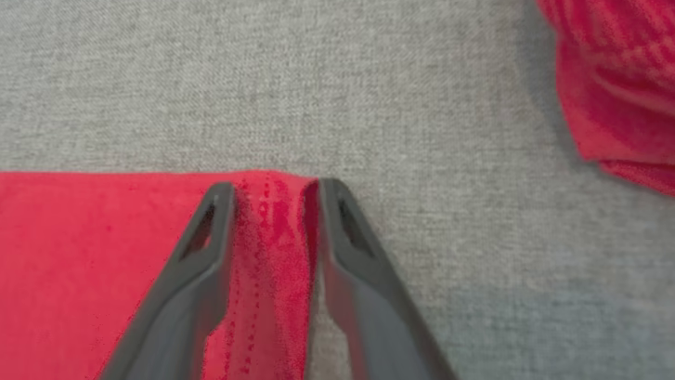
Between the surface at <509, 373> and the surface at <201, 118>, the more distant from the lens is the surface at <201, 118>.
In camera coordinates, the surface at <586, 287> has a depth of nine centimetres.
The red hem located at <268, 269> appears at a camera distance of ten centimetres.
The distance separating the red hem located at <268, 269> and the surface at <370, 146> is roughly four centimetres.
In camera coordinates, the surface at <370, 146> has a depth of eleven centimetres.
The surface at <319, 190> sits nine centimetres from the camera.
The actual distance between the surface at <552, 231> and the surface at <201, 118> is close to eight centimetres.
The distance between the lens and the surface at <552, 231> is ten centimetres.
